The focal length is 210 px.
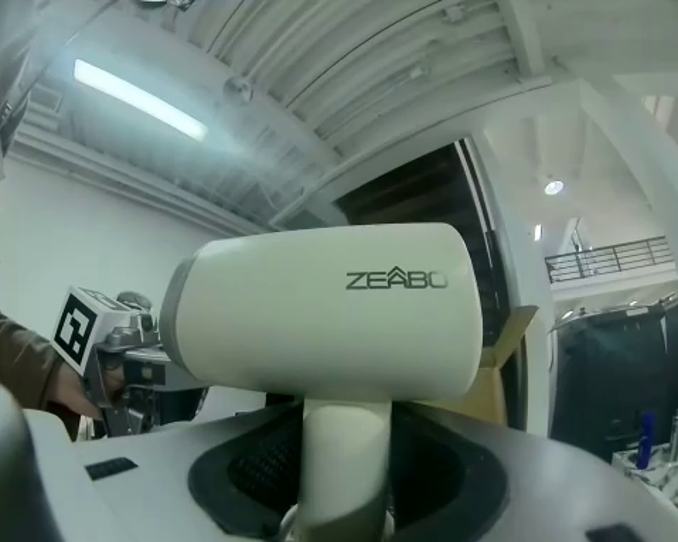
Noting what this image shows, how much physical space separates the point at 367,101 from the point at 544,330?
73.93 inches

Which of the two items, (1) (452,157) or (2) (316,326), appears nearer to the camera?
(2) (316,326)

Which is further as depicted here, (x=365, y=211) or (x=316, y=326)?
(x=365, y=211)

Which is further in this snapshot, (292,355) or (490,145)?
(490,145)

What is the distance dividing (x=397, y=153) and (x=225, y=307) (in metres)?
1.893

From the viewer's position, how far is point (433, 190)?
1938mm

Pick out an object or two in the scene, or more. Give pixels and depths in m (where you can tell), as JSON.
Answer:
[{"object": "hair dryer", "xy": [320, 310], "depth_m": 0.074}, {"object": "strip light", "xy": [142, 98]}]

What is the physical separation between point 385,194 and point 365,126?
67.8cm

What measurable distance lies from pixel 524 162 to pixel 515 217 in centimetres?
153.6

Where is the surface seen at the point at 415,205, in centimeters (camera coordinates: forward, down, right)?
(204.0, -66.1, 75.4)

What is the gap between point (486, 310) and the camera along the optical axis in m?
2.234

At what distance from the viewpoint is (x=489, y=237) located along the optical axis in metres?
1.972

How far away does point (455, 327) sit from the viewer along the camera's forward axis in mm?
67

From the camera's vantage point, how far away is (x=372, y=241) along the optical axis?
0.275 ft

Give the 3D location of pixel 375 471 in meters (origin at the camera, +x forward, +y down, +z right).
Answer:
(0.067, 0.084, 0.015)

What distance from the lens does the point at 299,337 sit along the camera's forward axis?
7.4 centimetres

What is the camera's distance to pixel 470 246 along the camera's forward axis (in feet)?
6.505

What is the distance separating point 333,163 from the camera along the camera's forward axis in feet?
6.322
